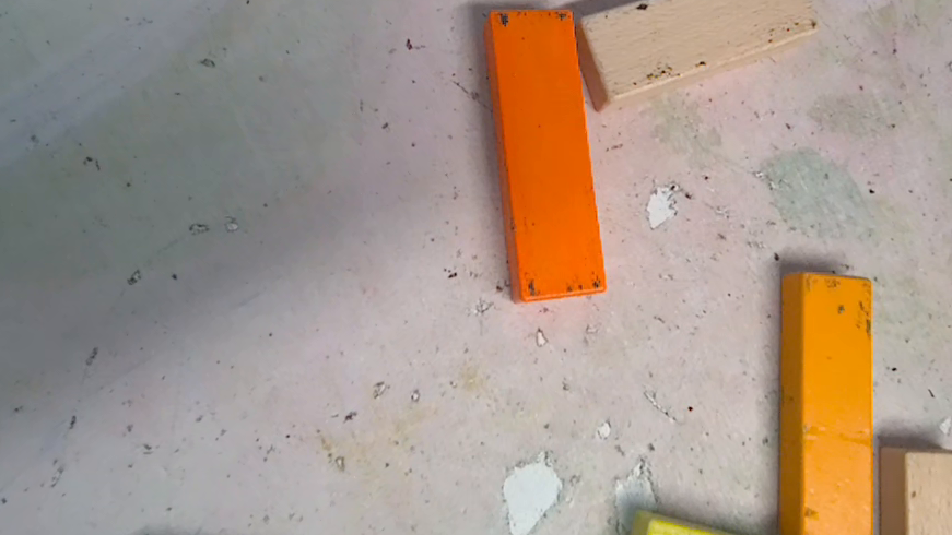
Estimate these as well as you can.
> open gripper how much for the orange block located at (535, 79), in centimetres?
~2.8 centimetres
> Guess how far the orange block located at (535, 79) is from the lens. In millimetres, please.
~237 millimetres
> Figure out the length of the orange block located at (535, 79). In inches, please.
~3.4 inches
